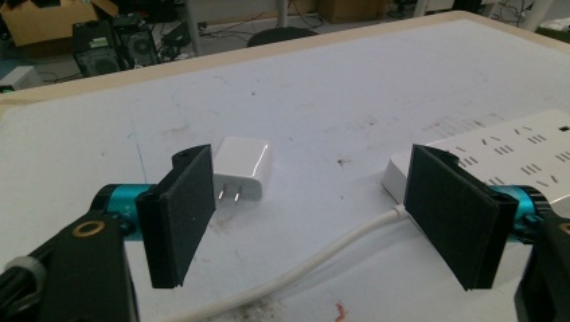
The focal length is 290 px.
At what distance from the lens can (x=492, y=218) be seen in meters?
0.069

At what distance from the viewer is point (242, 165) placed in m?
0.237

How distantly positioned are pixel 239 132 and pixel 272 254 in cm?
14.8

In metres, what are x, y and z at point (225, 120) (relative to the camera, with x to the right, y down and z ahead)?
(-0.068, -0.046, 0.329)

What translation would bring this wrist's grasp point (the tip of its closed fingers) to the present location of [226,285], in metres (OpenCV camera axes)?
(-0.049, 0.081, 0.082)

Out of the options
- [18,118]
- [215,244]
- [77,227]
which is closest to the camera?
[77,227]

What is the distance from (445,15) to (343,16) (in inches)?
83.90

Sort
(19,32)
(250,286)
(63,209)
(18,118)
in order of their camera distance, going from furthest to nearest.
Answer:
(19,32) → (18,118) → (63,209) → (250,286)

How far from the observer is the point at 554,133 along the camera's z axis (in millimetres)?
272

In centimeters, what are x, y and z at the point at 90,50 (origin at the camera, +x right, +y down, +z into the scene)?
(-84.1, -48.0, 125.1)

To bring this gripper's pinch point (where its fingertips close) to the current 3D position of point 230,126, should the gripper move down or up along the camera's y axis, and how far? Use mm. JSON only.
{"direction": "up", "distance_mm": 40}

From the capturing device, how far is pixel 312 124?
0.326 meters

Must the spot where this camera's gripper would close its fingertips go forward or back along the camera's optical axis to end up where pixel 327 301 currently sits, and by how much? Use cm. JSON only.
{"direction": "forward", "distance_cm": 7.6}

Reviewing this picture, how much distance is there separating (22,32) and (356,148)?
8.135ft

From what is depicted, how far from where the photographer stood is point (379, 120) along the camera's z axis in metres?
0.334

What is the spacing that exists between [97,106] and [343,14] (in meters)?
2.601

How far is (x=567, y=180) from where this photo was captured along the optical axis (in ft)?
0.749

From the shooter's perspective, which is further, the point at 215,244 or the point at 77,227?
the point at 215,244

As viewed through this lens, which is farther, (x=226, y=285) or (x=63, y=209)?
(x=63, y=209)

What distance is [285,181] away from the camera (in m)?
0.262

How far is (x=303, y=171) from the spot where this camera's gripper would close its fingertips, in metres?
0.161

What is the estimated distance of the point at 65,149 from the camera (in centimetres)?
28.9

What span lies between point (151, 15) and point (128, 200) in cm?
282.0

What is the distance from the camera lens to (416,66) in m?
0.437

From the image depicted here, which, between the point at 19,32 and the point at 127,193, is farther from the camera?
the point at 19,32

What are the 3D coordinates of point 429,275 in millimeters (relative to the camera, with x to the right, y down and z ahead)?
(100, 79, 200)

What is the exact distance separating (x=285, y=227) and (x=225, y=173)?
2.49 inches
